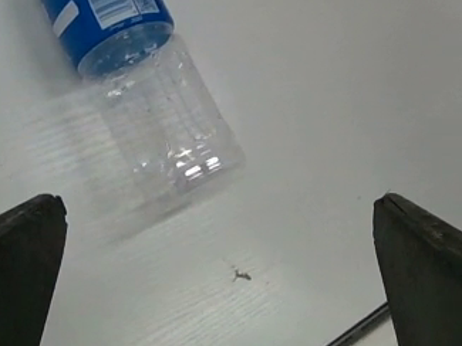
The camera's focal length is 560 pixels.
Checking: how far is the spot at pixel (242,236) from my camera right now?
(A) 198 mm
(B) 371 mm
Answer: (B)
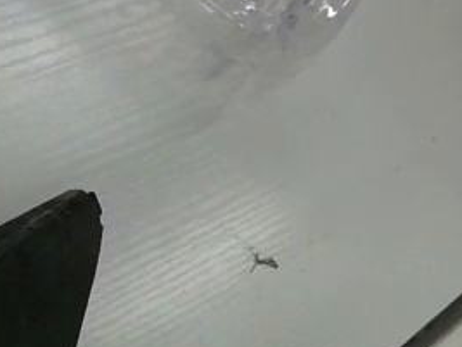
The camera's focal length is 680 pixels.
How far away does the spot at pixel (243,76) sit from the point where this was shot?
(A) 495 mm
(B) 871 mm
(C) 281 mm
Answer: (C)
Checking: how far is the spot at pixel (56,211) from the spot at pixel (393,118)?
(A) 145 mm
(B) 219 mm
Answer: (B)
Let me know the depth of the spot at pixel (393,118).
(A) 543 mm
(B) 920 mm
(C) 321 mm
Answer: (C)
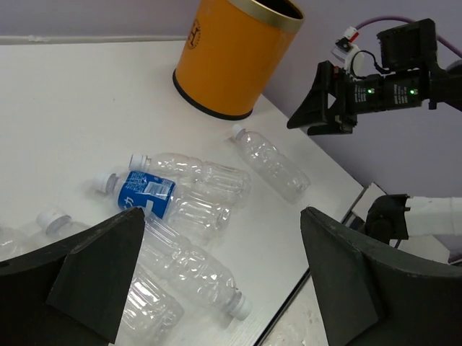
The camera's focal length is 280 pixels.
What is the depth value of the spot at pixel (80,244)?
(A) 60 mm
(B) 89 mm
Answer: (B)
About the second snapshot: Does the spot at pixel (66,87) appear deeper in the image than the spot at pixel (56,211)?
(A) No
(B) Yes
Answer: (B)
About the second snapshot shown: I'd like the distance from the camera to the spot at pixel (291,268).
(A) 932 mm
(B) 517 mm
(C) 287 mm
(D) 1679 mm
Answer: (C)
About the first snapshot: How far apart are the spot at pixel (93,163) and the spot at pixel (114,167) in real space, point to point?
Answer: 13 mm.
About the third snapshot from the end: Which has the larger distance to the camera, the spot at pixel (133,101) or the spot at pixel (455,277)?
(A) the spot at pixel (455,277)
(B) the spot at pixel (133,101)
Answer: (B)
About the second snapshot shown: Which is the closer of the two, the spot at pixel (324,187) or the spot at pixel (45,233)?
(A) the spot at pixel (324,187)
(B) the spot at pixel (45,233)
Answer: (B)
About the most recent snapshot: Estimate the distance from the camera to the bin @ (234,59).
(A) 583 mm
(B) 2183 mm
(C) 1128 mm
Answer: (A)
